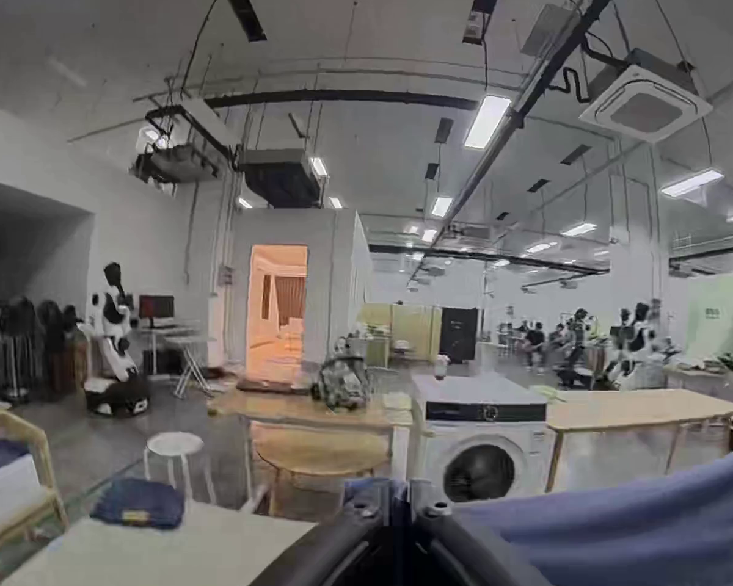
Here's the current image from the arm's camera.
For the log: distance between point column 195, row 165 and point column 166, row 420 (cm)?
I get 399.3 cm.
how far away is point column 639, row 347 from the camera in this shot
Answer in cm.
I'd say 338.2 cm.
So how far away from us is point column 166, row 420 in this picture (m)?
Its depth is about 3.055 m.
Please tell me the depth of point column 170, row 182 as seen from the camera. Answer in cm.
552.7 cm.
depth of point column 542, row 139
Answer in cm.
The depth is 638.4 cm.
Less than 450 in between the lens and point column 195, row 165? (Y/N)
Y
